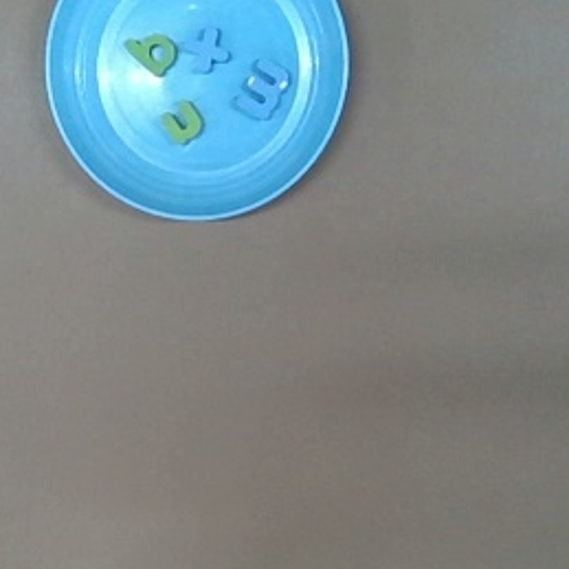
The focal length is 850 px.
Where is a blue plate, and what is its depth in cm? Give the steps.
Location: (196, 34)
Edges: (47, 62), (348, 62)
Apparent span = 348 - 47 = 301 px
Physical span ≈ 19.8 cm
Depth = focal length * physical span / apparent span = 850 * 19.8 / 301 = 55.9 cm
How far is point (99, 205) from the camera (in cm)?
60.1
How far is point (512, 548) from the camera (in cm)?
64.0
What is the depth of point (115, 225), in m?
0.603
